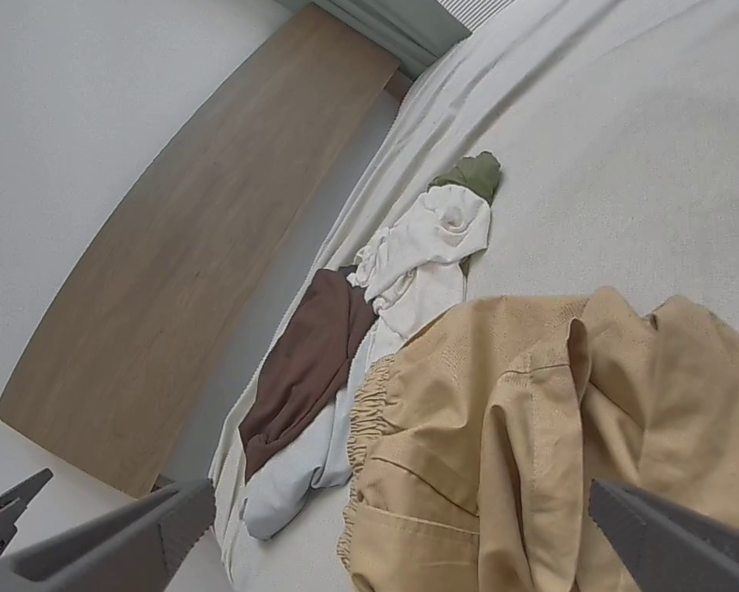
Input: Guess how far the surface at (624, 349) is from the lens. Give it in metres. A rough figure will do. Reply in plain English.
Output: The camera is separated from the surface at (624, 349) by 0.17 metres.
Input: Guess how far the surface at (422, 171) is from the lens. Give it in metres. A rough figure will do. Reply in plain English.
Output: The camera is separated from the surface at (422, 171) by 0.69 metres.
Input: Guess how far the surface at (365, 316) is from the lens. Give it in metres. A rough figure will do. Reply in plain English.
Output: The camera is separated from the surface at (365, 316) by 0.49 metres.
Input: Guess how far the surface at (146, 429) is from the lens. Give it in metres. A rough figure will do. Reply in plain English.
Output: The camera is separated from the surface at (146, 429) by 0.81 metres.
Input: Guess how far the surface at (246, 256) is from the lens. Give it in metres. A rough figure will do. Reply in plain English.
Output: The camera is separated from the surface at (246, 256) by 0.97 metres.
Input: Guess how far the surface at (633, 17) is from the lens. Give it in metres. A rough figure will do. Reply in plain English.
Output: The camera is separated from the surface at (633, 17) by 0.37 metres.
